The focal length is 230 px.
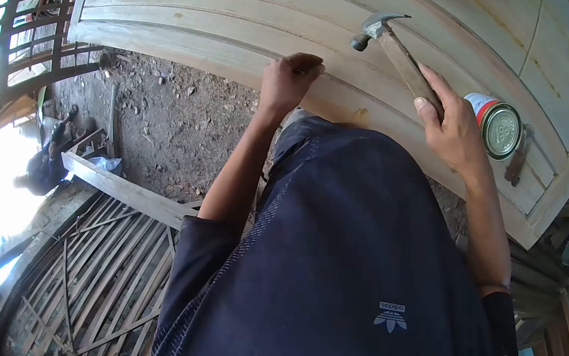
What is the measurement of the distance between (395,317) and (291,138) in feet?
1.269

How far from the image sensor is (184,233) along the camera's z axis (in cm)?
30.0

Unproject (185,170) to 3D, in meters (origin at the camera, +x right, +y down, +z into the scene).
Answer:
(-0.784, -0.066, 1.708)

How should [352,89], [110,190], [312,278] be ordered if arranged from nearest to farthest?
[312,278] → [352,89] → [110,190]

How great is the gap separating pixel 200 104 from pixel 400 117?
53.51 inches

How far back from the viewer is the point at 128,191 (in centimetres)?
126.8

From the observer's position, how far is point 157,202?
1211mm

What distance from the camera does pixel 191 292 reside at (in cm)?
21.7

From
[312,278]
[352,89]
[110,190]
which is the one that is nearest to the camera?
[312,278]

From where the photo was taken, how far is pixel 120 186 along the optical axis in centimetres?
126.7

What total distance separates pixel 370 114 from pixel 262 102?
0.695ft

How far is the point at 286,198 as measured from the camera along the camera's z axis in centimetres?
27.6

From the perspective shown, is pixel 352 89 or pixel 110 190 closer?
pixel 352 89

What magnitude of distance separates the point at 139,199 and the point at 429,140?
151.5cm

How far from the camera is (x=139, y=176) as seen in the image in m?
1.877

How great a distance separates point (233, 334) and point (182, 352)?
5.3cm

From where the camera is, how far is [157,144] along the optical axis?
5.523 feet

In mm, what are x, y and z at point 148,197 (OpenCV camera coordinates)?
(-831, 109, 1228)

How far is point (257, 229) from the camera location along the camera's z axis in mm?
273

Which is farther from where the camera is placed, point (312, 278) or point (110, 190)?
point (110, 190)

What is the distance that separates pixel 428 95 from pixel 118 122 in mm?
2268

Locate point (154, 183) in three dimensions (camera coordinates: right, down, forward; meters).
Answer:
(-1.207, 0.042, 1.886)
